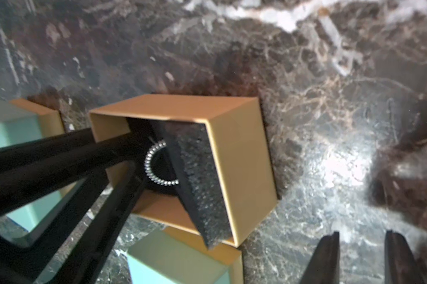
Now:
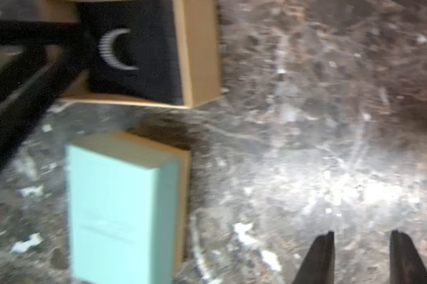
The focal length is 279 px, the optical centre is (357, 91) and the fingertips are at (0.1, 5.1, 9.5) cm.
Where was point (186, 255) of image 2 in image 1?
out of view
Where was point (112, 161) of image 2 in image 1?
[167, 279]
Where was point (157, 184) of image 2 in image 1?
out of view
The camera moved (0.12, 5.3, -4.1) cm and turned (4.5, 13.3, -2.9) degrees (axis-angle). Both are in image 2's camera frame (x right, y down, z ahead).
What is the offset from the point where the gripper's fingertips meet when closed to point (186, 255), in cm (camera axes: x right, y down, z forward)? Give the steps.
Same point in image 1: out of view, so can't triangulate
Estimated depth ~ 18.0 cm
Right of the camera ~ -11.0 cm
Down from the camera ~ 9.9 cm
Offset = (right, down, depth) - fingertips = (-11.0, 9.9, 18.0) - (0.1, 5.1, 9.5) = (-11.1, 4.8, 8.5) cm
Between the fingers? no
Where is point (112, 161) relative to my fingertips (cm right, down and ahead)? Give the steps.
Same point in image 1: (167, 279)
Lens distortion: small
With the camera's turn undone = (167, 279) rotated by (-4.5, -13.3, 2.9) degrees = (18, 349)
Disparity in y = 349 - 161 = 188 px
Pixels from centre = 349 - 91 = 258 px
Depth = (focal length * move down - pixels from centre * move ahead) / disparity = (279 * 5.3 - 258 * (-4.1)) / 188 = (1478.7 - (-1057.8)) / 188 = 2536.5 / 188 = 13.5 cm
Right of the camera ~ -11.9 cm
Down from the camera ~ 3.2 cm
Offset = (right, down, depth) - fingertips = (-11.9, 3.2, 13.5) - (0.1, 5.1, 9.5) = (-12.0, -1.9, 4.0) cm
Between the fingers? no
